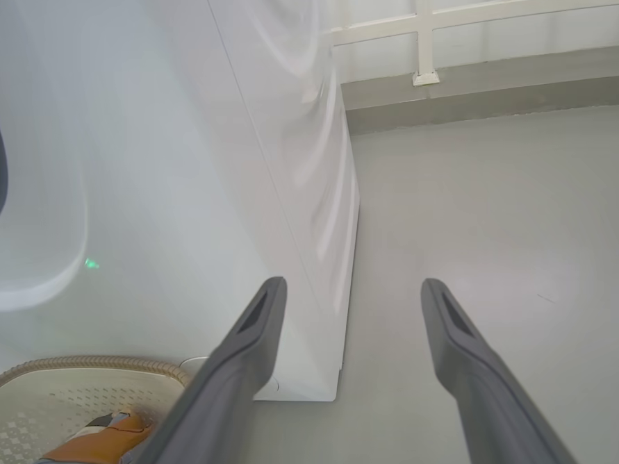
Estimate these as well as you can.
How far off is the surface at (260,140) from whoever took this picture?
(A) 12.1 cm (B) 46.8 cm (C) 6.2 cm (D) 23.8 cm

D

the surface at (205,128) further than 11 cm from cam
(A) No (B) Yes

B

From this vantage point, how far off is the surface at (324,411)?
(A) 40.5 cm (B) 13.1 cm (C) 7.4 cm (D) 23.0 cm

A

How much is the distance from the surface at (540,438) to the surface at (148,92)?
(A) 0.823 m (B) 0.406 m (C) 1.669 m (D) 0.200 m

D

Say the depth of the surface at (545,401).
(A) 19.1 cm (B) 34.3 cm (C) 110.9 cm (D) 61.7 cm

B

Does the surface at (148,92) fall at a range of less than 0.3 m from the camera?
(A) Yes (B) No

A

